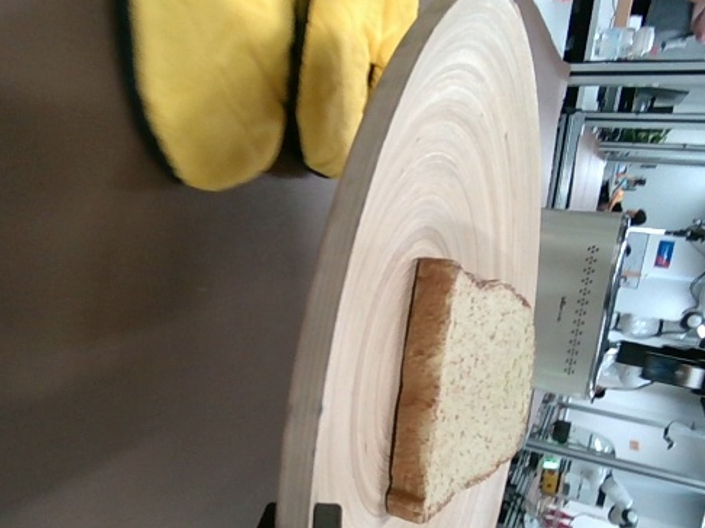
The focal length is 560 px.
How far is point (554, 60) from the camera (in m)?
1.071
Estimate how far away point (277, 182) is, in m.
0.295
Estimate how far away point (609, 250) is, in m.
0.686
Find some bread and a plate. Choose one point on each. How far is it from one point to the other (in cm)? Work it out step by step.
Bread: pixel (464, 390), depth ≈ 26.8 cm
Plate: pixel (447, 209), depth ≈ 25.8 cm
Difference across the image ≈ 8.5 cm
Depth difference = 26.8 - 25.8 = 1.0 cm
Straight-line distance = √(difference across the image² + depth difference²) = √(8.5² + 1.0²) = 8.6 cm
